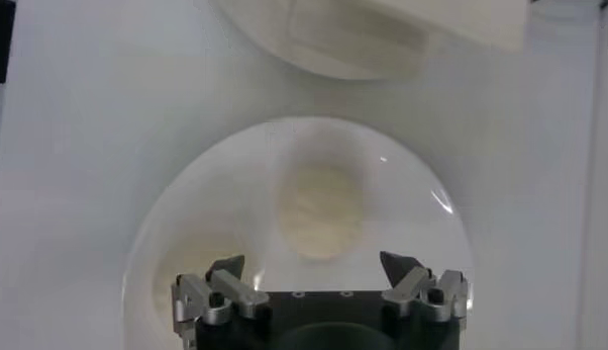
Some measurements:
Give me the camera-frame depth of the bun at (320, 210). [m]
0.307 m.

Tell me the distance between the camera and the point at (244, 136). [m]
0.268 m.

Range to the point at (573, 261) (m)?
0.382 m.

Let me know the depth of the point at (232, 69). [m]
0.297 m.

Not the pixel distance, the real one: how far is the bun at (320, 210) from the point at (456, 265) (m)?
0.144 m.

